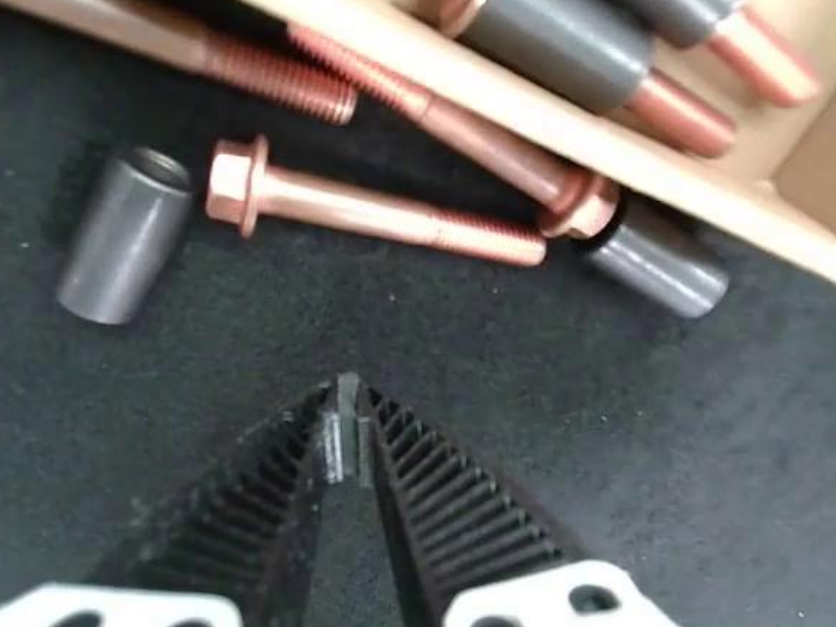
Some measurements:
**Question:** Measure longest side of the loose grey sleeve.
**Answer:** 36 mm.

**Question:** How far off is the loose grey sleeve near (x=126, y=234) from the loose copper bolt near (x=354, y=207)?
**Answer:** 43 mm.

